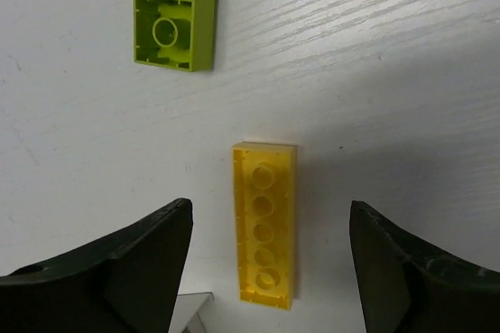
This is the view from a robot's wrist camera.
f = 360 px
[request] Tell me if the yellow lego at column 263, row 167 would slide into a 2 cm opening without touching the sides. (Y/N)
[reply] N
